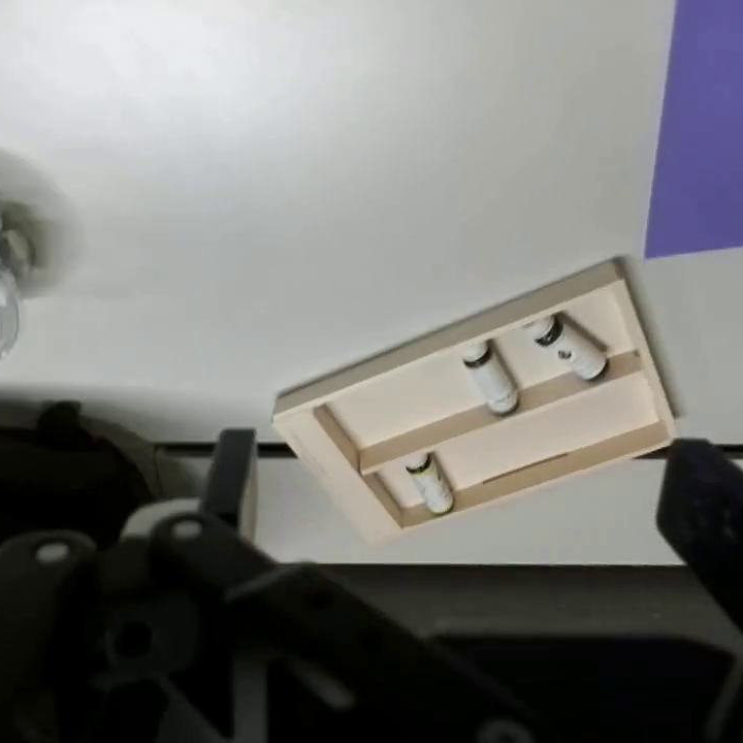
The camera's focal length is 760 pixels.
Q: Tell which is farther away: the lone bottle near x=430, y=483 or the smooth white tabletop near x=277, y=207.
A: lone bottle
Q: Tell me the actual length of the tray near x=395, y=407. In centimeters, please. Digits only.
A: 28
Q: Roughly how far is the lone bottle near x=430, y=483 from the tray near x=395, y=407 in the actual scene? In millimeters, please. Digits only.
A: 81
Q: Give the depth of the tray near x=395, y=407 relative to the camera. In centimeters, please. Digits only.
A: 63
